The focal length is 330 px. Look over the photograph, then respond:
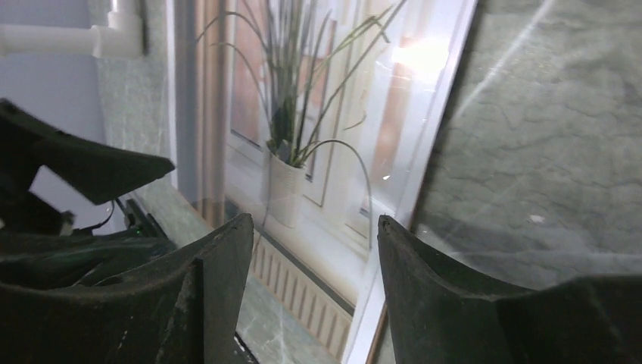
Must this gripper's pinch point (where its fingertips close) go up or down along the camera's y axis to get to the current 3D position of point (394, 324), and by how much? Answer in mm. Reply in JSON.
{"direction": "down", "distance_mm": 28}

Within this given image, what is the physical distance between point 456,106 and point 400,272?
2.91 inches

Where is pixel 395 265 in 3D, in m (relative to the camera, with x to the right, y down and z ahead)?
(0.022, 0.027, 0.105)

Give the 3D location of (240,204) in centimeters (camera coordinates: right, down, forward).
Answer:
(-7.2, 2.0, 27.4)

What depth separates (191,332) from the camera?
0.08 metres

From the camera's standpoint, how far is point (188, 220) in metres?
0.38

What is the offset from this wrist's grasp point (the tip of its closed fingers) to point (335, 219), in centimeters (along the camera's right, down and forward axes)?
(1.0, 0.4, 4.3)

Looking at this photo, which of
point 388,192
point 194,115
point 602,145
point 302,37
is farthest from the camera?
point 194,115

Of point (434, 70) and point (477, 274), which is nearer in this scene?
point (477, 274)

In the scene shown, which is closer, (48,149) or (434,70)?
(434,70)

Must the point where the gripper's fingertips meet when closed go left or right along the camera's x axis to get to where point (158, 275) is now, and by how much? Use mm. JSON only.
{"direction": "left", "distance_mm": 35}

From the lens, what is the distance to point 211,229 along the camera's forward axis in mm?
330

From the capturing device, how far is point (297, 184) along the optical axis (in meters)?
0.21

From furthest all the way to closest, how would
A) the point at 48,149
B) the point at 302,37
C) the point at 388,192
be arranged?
the point at 48,149, the point at 302,37, the point at 388,192

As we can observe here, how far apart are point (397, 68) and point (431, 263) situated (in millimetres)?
91

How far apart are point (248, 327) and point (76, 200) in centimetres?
58.9

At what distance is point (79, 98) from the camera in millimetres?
612

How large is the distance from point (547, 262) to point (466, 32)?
9.0 cm

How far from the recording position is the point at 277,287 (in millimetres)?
256

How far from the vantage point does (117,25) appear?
35.2 cm

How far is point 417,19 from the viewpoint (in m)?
0.13

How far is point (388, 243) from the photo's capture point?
11.8 centimetres

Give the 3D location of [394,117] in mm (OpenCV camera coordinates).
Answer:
(31, -29, 151)

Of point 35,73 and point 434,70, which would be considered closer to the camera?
point 434,70

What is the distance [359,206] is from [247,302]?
19.1cm

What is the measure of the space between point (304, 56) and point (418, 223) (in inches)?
4.33

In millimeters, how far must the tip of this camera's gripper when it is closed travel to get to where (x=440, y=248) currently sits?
59
